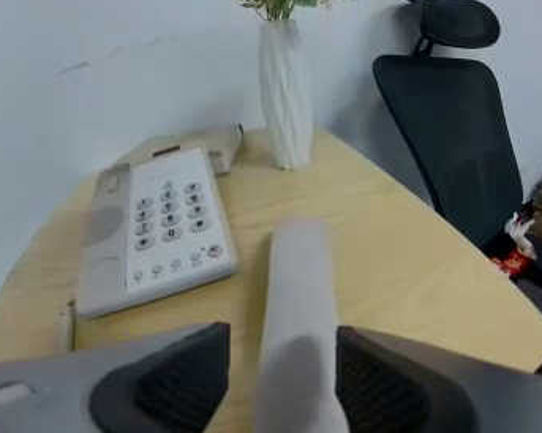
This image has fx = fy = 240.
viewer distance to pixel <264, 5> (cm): 24
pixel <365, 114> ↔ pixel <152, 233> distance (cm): 63
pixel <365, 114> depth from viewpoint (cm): 62
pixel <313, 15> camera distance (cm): 45
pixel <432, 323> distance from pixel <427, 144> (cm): 43
